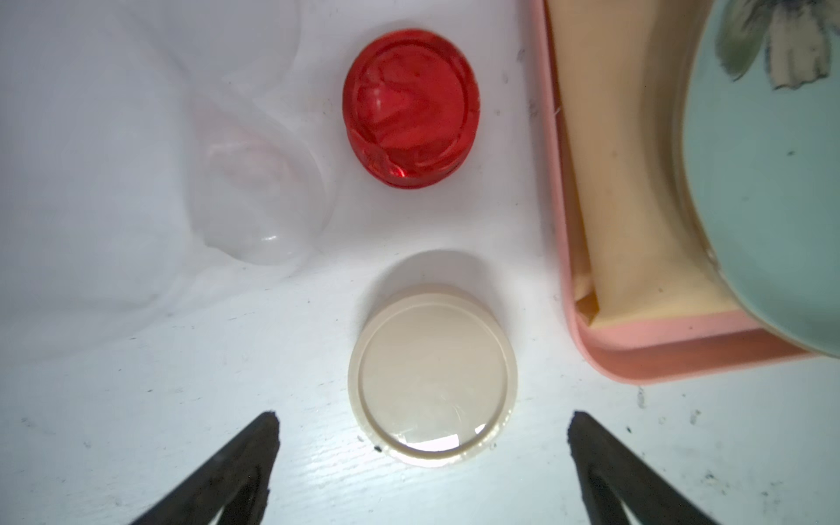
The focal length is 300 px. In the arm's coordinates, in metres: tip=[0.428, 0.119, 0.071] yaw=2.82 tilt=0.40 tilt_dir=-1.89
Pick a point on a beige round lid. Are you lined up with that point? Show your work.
Beige round lid: at (433, 362)
Going straight down, the gripper lands at: (423, 365)
Gap right in the image ≈ 0.005 m
Gap up in the image ≈ 0.001 m
Image right, in the arm's axes = (cos(yaw), sin(yaw)) = (cos(2.82), sin(2.82)) = (-0.949, 0.316)
Image up, in the arm's axes = (-sin(yaw), cos(yaw)) = (-0.316, -0.949)
Move = gap right × image right + gap up × image up = 0.005 × (-0.949, 0.316) + 0.001 × (-0.316, -0.949) = (-0.005, 0.001) m
Target = tip + move = (0.428, 0.119) + (-0.005, 0.001) = (0.423, 0.120) m
Distance to move = √((-0.005)² + 0.001²) = 0.005 m
Lined up (within 0.02 m)? 0.005 < 0.02, so yes
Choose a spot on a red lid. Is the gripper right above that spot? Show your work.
Red lid: at (409, 84)
Going straight down, the gripper lands at: (423, 365)
Gap right in the image ≈ -0.008 m
Gap up in the image ≈ 0.121 m
Image right, in the arm's axes = (cos(yaw), sin(yaw)) = (cos(2.82), sin(2.82)) = (-0.949, 0.316)
Image up, in the arm's axes = (-sin(yaw), cos(yaw)) = (-0.316, -0.949)
Move = gap right × image right + gap up × image up = -0.008 × (-0.949, 0.316) + 0.121 × (-0.316, -0.949) = (-0.031, -0.117) m
Target = tip + move = (0.428, 0.119) + (-0.031, -0.117) = (0.397, 0.002) m
Distance to move = √((-0.031)² + (-0.117)²) = 0.121 m
Lined up (within 0.02 m)? 0.121 ≥ 0.02, so no
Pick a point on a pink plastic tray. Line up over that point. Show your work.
Pink plastic tray: at (672, 348)
Going straight down, the gripper lands at: (423, 365)
Gap right in the image ≈ 0.128 m
Gap up in the image ≈ 0.006 m
Image right, in the arm's axes = (cos(yaw), sin(yaw)) = (cos(2.82), sin(2.82)) = (-0.949, 0.316)
Image up, in the arm's axes = (-sin(yaw), cos(yaw)) = (-0.316, -0.949)
Move = gap right × image right + gap up × image up = 0.128 × (-0.949, 0.316) + 0.006 × (-0.316, -0.949) = (-0.123, 0.035) m
Target = tip + move = (0.428, 0.119) + (-0.123, 0.035) = (0.305, 0.154) m
Distance to move = √((-0.123)² + 0.035²) = 0.128 m
Already lined up (within 0.02 m)? 0.128 ≥ 0.02, so no
